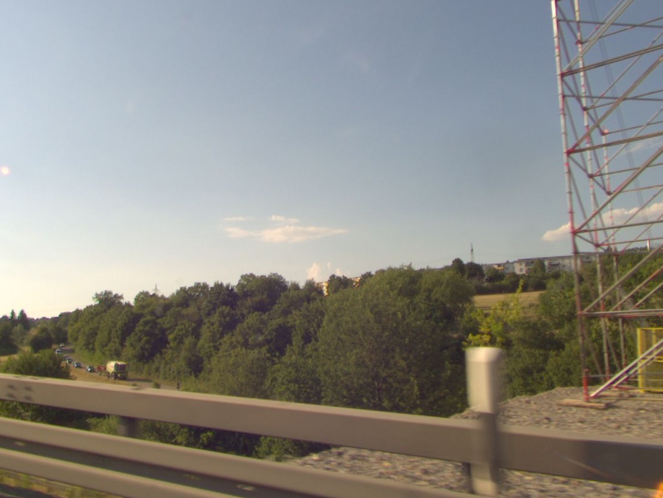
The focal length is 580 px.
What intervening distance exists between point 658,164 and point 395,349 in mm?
17948

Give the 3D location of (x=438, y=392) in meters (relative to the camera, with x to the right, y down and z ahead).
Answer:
(5.16, 6.86, 29.94)

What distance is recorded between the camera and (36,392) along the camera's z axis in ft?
196

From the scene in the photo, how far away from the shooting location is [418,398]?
1247 inches

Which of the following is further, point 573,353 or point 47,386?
point 573,353

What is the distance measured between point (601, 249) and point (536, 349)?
65672 mm

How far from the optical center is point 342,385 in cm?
3106

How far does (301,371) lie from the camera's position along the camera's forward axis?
33.3 metres

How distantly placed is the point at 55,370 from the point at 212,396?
1076 inches

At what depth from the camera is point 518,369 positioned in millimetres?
77442

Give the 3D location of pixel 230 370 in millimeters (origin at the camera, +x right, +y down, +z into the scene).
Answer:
(-7985, 9190, 44925)

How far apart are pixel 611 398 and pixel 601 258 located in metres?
3.89

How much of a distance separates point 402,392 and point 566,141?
1847cm

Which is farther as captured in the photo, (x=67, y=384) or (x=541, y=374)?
(x=541, y=374)

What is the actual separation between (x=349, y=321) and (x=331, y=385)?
3625mm

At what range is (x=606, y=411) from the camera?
14.9 m

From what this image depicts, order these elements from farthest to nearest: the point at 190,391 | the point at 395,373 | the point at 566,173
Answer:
the point at 190,391 → the point at 395,373 → the point at 566,173

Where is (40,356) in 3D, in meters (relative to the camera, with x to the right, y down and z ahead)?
(-33.72, 11.98, 63.06)

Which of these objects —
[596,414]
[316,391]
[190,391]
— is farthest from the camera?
[190,391]

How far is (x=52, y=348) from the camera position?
6274 cm

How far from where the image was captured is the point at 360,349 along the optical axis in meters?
31.2

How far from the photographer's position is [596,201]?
19020 millimetres

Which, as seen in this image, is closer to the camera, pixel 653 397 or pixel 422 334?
pixel 653 397
